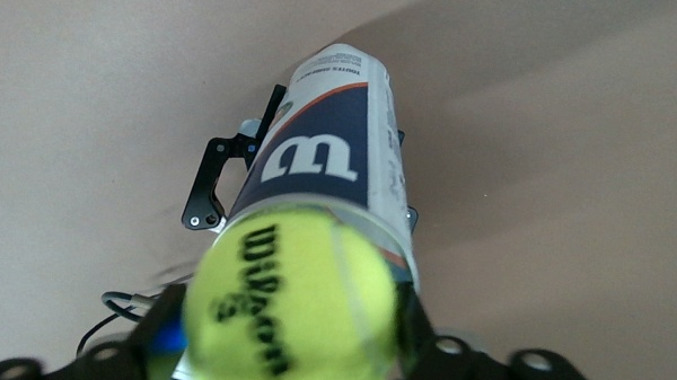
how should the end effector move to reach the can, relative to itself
15 mm to the right, then 53 mm up, then 6 mm forward

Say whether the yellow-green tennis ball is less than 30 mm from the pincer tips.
No

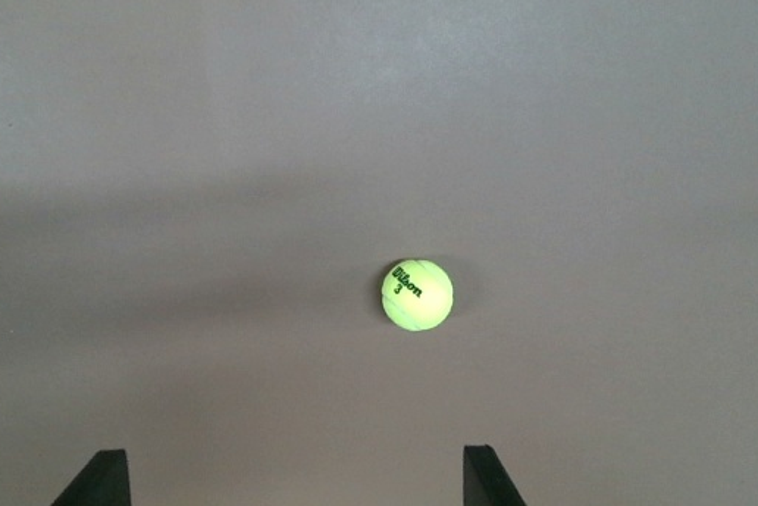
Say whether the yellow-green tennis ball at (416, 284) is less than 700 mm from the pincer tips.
Yes

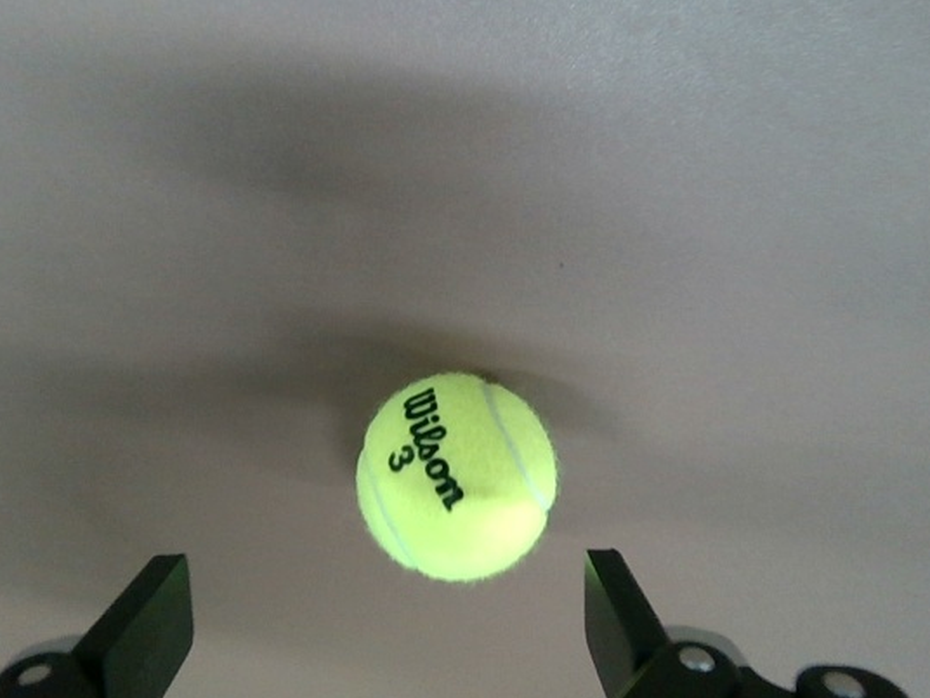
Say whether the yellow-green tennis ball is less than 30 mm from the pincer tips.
No

